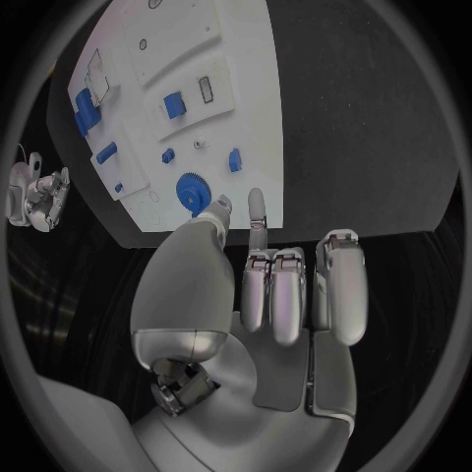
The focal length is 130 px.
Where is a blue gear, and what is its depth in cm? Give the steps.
Pixel: (194, 190)
Endpoints: (181, 203), (205, 181)
Size in pixels = √((205 - 181)² + (203 - 181)²) = 33 px
Physical size ≈ 5.0 cm
Distance from the camera = focal length × physical size / size in pixels = 130 × 5.0 / 33 = 19.7 cm
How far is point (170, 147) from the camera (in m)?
0.161
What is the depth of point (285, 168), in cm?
16.1
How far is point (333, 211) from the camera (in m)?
0.184
